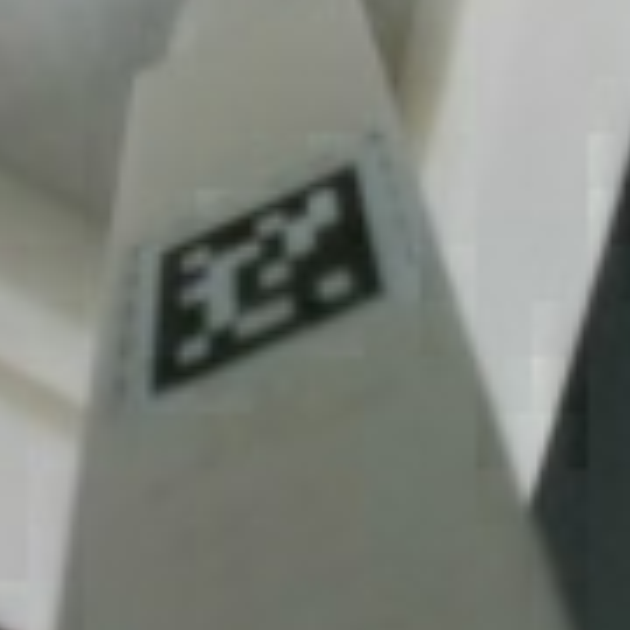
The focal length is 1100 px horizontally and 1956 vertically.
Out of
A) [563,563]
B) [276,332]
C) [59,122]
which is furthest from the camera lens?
[563,563]

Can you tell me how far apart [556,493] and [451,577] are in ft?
0.445

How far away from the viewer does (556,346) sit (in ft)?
0.526

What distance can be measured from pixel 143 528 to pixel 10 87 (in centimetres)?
10.6

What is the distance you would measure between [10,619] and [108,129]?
0.046 m

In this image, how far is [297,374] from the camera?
0.086m

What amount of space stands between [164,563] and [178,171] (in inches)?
2.04

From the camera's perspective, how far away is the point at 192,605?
71 mm

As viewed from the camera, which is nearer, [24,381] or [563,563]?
[24,381]

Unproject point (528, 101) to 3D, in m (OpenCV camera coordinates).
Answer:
(0.029, -0.017, 0.153)

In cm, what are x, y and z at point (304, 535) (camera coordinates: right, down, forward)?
(-0.1, 0.8, 7.3)

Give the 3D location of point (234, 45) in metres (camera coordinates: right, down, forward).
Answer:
(-0.011, -0.021, 0.148)

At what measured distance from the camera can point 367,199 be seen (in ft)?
0.346

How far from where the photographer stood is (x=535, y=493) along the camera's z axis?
19.7 centimetres

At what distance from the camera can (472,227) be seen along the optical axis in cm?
15.6

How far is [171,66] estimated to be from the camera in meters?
0.149

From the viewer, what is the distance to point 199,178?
11.9cm

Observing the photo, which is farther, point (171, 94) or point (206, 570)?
point (171, 94)

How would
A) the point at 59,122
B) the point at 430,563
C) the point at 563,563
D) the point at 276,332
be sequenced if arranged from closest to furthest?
the point at 430,563 → the point at 276,332 → the point at 59,122 → the point at 563,563

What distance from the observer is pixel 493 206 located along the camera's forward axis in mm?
156

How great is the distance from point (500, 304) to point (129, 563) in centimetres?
9.3

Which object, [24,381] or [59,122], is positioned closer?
[24,381]
